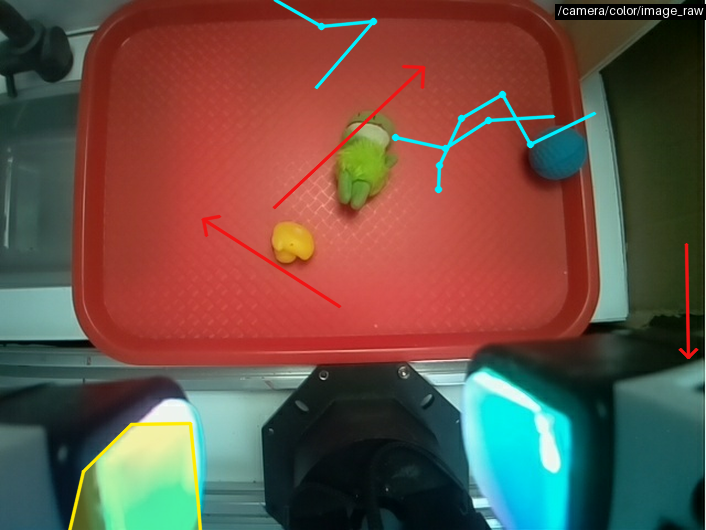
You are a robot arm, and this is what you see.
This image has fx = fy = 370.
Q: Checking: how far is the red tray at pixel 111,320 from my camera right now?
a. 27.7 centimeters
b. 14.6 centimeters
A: a. 27.7 centimeters
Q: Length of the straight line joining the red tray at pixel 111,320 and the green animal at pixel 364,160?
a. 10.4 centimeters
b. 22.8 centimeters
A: b. 22.8 centimeters
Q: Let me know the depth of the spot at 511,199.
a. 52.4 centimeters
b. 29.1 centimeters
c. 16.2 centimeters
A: b. 29.1 centimeters
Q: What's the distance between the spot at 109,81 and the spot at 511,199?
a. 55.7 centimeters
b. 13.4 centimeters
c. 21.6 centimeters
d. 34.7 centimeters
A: d. 34.7 centimeters
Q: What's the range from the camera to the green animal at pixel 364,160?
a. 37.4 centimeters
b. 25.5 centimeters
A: b. 25.5 centimeters
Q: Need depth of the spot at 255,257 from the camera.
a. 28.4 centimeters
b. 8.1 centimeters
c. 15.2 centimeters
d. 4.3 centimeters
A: a. 28.4 centimeters
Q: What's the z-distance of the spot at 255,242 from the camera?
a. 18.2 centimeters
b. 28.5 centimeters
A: b. 28.5 centimeters
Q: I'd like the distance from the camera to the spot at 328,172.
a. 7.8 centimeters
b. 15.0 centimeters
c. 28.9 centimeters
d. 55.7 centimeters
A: c. 28.9 centimeters
